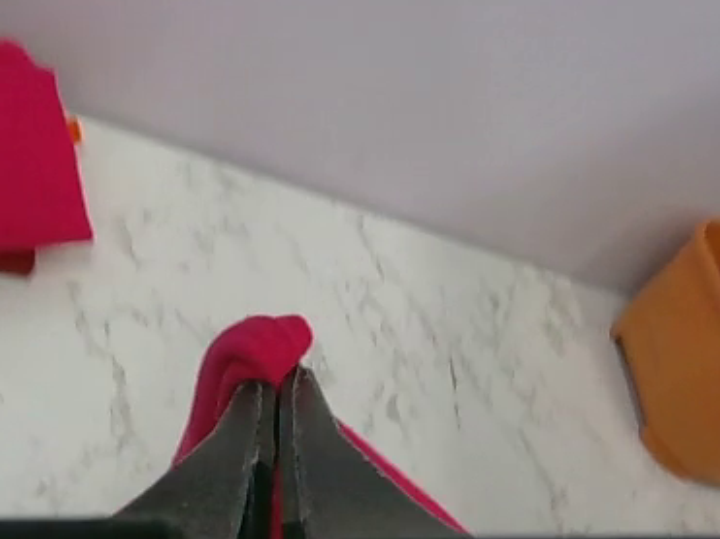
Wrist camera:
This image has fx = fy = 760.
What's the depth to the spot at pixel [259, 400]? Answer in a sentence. The distance from the camera to the spot at pixel [259, 400] comes out to 118 millimeters.
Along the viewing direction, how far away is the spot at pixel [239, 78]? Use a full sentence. The camera is separated from the spot at pixel [239, 78] by 784 millimeters.
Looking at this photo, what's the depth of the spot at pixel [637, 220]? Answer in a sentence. The distance from the camera to the spot at pixel [637, 220] comes out to 934 millimeters.
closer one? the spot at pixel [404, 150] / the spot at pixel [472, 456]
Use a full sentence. Comparing the spot at pixel [404, 150] with the spot at pixel [472, 456], the nearer to the camera is the spot at pixel [472, 456].
